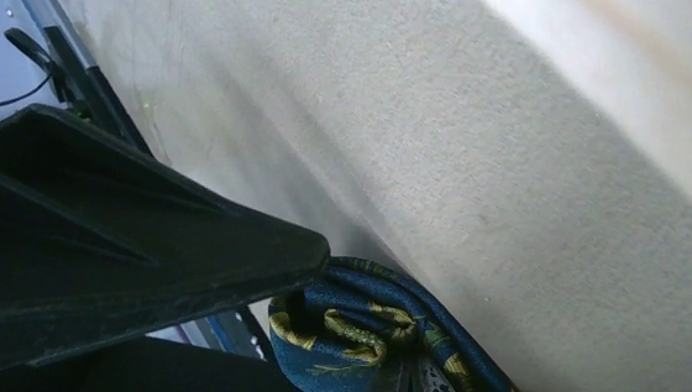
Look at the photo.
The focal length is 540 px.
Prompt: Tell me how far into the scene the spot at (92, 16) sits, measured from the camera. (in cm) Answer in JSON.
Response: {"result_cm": 35.7}

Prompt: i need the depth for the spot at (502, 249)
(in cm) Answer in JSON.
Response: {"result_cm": 10.8}

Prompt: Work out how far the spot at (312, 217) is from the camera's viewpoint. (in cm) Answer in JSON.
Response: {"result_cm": 18.7}

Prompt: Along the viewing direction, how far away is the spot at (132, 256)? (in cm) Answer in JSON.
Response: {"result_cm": 12.9}

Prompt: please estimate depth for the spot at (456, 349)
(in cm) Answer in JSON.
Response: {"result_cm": 13.0}

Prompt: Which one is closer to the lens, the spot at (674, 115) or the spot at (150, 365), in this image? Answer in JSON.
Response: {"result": "spot at (674, 115)"}

